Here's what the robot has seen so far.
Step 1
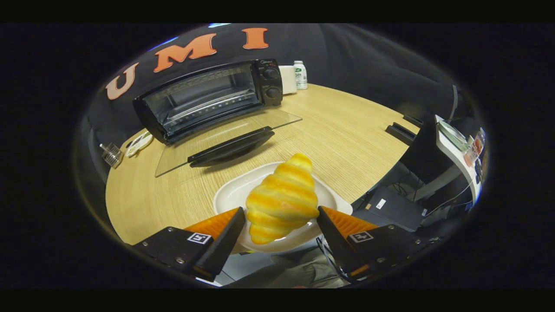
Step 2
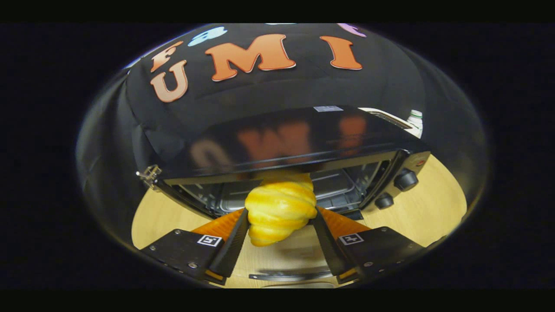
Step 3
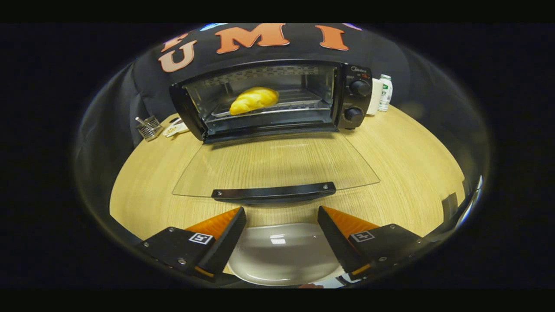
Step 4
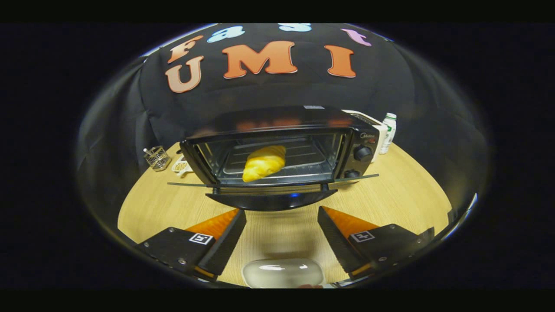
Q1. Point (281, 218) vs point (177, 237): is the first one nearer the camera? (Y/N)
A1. N.

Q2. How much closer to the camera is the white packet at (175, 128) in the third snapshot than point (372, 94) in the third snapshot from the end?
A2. 6.5 inches.

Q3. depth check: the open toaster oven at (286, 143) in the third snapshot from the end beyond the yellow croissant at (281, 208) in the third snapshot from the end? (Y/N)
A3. Y.

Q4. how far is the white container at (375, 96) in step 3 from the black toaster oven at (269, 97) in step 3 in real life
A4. About 12.7 inches.

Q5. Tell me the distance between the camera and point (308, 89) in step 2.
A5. About 22.3 inches.

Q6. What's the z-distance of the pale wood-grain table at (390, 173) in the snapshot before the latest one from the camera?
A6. About 7.8 inches.

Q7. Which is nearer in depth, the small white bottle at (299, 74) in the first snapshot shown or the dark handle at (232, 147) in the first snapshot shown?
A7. The dark handle.

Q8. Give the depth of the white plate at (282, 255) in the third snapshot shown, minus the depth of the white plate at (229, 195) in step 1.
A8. -2.5 inches.

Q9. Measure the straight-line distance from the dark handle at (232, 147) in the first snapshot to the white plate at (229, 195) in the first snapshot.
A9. About 3.3 inches.

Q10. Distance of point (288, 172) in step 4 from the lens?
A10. About 12.0 inches.

